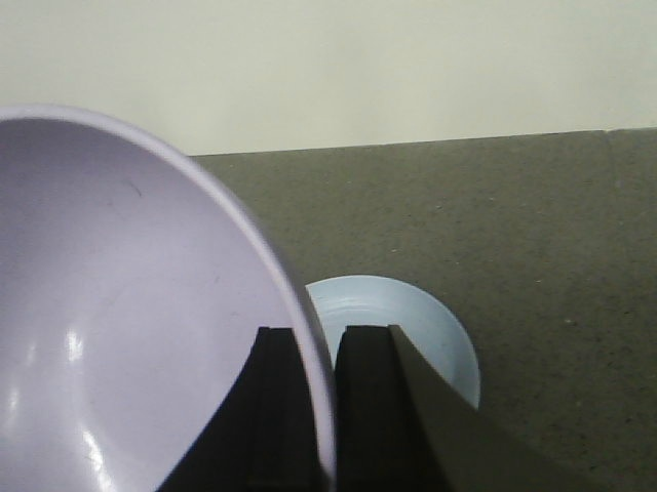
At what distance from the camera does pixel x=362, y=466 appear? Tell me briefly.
2.9 inches or so.
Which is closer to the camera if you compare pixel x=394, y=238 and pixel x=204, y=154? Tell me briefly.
Looks like pixel x=394, y=238.
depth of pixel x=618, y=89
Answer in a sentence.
It's roughly 23.1 inches from the lens.
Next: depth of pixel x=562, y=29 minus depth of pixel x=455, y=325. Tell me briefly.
by 5.3 inches
